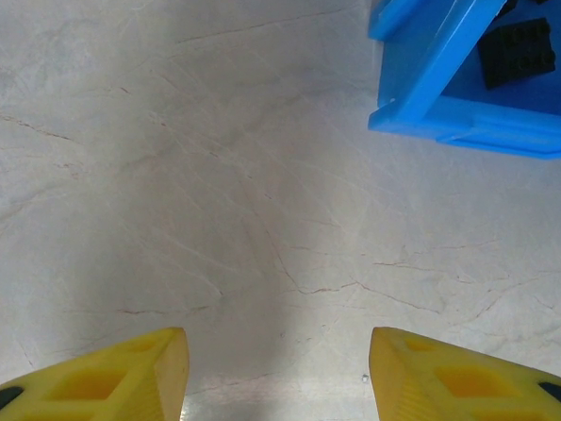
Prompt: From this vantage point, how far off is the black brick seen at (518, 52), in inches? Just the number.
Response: 8.5

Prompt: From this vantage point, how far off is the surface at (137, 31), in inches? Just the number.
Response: 7.9

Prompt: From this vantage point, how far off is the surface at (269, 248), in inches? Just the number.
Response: 8.6

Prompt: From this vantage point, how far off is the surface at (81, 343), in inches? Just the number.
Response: 8.0

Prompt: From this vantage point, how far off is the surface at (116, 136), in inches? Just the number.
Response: 7.9

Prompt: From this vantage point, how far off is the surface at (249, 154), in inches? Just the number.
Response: 8.4

